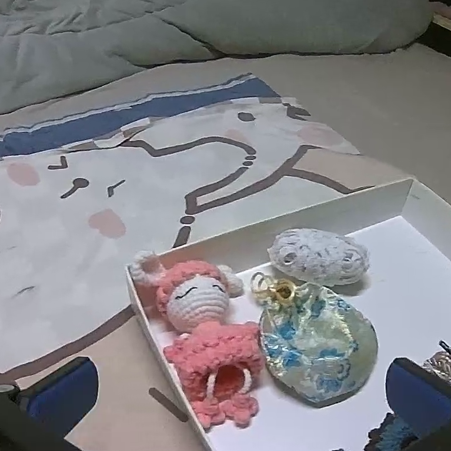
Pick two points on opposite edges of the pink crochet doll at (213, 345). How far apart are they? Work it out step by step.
Real span ~ 12.2 cm
Edges: (179, 263), (247, 424)
Span in pixels = sqrt((247 - 179)**2 + (424 - 263)**2) = 175 px
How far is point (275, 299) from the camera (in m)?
0.336
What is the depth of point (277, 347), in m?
0.299
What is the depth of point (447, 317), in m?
0.371
